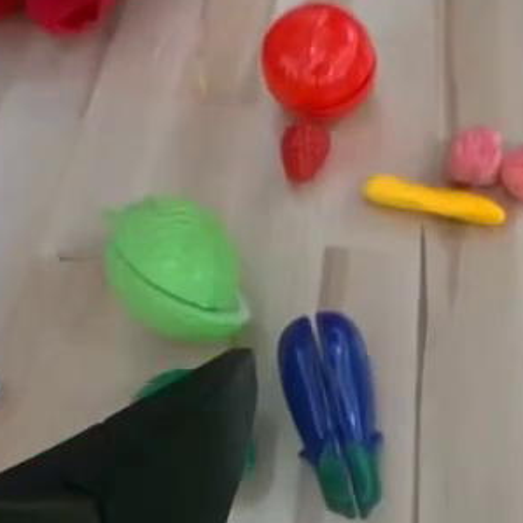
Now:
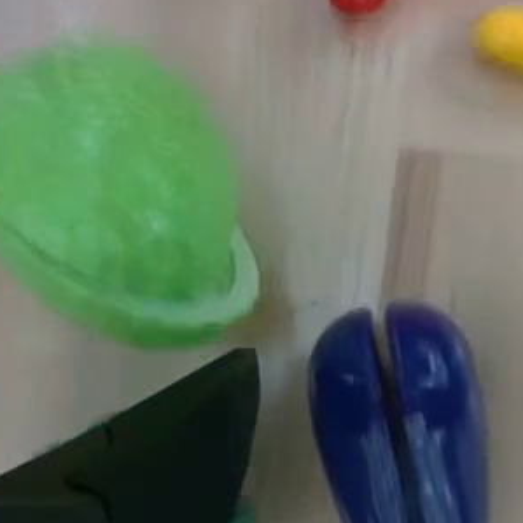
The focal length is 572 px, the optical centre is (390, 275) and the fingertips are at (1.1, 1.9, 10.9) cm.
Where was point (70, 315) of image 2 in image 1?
[152, 324]
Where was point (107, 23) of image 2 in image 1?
[165, 188]
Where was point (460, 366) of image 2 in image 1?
[357, 344]
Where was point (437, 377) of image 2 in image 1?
[342, 344]
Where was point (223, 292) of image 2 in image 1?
[234, 312]
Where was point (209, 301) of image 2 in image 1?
[227, 314]
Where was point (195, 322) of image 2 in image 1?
[221, 322]
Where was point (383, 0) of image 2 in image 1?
[314, 174]
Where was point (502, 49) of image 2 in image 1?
[375, 196]
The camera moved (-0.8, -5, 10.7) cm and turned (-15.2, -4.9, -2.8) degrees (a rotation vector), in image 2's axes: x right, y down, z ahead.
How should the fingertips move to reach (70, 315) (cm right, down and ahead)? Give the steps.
In image 1: (152, 324)
Lens distortion: small
With the camera's turn undone = (152, 324) rotated by (15.2, 4.9, 2.8) degrees = (206, 161)
Shift in y = 161 - 315 = -154 px
Pixels from centre = 161 - 275 = -114 px
Depth = (focal length × move down - pixels from centre × move ahead) / shift = (572 × (-5) - (-114) × 10.7) / (-154) = (-2860 - (-1219.8)) / (-154) = -1640.2 / (-154) = 10.7 cm
Right of the camera = (x - centre x) × depth / focal length = (70 - 390) × 10.7 / 572 = -6.0 cm
Down from the camera = (y - centre y) × depth / focal length = (315 - 275) × 10.7 / 572 = 0.7 cm
Offset = (right, down, depth) - fingertips = (-6.0, 0.7, 10.7) - (1.1, 1.9, 10.9) = (-7.1, -1.2, -0.2) cm
Would the fingertips close on that exact spot? no
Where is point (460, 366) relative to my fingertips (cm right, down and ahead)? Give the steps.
In image 1: (357, 344)
Lens distortion: small
With the camera's turn undone = (357, 344) rotated by (15.2, 4.9, 2.8) degrees = (407, 191)
Shift in y = 191 - 366 = -175 px
Pixels from centre = 191 - 275 = -84 px
Depth = (focal length × move down - pixels from centre × move ahead) / shift = (572 × (-5) - (-84) × 10.7) / (-175) = (-2860 - (-898.8)) / (-175) = -1961.2 / (-175) = 11.2 cm
Right of the camera = (x - centre x) × depth / focal length = (460 - 390) × 11.2 / 572 = 1.4 cm
Down from the camera = (y - centre y) × depth / focal length = (366 - 275) × 11.2 / 572 = 1.8 cm
Offset = (right, down, depth) - fingertips = (1.4, 1.8, 11.2) - (1.1, 1.9, 10.9) = (0.3, -0.1, 0.3) cm
Would the fingertips close on that exact spot? yes
